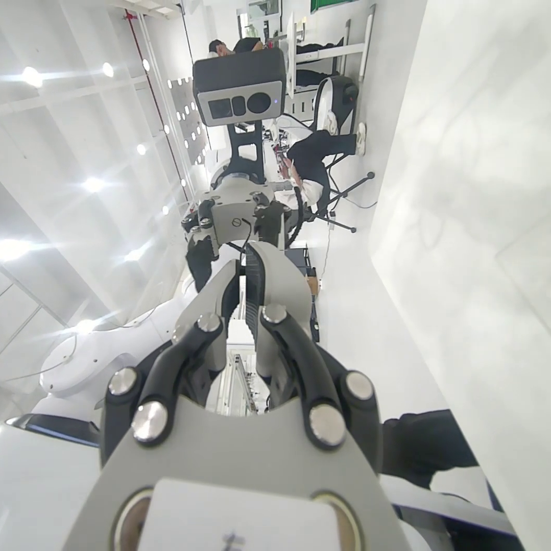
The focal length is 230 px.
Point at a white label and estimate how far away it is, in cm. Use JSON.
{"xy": [189, 515], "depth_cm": 4.5}
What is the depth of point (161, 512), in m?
0.046
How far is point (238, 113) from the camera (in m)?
0.175
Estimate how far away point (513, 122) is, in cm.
16.5
